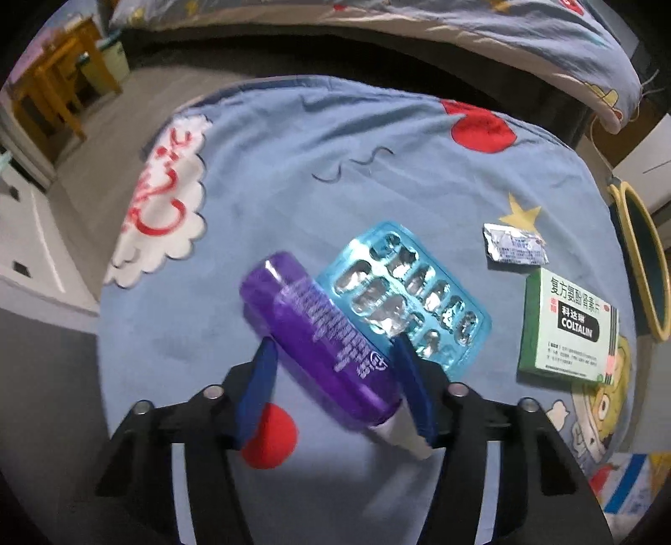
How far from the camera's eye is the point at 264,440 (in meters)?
0.11

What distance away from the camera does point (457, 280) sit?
146mm

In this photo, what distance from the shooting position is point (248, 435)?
2.65 inches

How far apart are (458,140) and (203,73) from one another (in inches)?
33.53

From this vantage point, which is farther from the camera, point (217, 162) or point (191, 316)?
point (217, 162)

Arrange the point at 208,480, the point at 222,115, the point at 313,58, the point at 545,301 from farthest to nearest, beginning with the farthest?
1. the point at 313,58
2. the point at 222,115
3. the point at 545,301
4. the point at 208,480

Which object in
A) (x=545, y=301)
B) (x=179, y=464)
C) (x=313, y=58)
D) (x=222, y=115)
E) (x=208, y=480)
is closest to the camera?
(x=208, y=480)

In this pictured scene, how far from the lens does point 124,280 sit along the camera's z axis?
0.411 ft

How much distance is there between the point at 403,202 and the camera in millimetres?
161

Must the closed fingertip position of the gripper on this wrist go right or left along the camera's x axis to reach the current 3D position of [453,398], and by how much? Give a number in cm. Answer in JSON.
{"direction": "right", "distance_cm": 3.8}

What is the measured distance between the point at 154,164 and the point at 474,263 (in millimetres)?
252

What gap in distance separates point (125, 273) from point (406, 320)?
0.18 m

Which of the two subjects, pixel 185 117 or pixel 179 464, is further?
pixel 185 117

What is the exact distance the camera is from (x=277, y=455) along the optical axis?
0.11m

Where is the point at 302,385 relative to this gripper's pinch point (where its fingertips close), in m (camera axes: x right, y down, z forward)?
(-0.017, 0.020, -0.009)

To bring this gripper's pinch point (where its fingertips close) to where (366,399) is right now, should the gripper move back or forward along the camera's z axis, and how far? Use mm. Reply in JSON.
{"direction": "back", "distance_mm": 30}

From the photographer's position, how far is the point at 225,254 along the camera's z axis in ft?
0.46

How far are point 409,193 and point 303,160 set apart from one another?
7.5 cm

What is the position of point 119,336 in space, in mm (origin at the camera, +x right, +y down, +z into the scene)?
(-137, 37, 117)

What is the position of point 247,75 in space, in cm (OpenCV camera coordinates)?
(-25.5, -58.0, 54.2)

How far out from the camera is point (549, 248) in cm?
16.0

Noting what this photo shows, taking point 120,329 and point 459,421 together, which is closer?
point 459,421

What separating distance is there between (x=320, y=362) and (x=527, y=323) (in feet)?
0.47

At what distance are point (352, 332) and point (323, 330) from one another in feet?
0.04

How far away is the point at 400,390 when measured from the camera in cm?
10.5

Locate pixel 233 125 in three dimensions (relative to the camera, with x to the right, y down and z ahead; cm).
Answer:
(-7.6, -11.3, 15.7)

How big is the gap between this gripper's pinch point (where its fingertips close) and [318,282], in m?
0.03
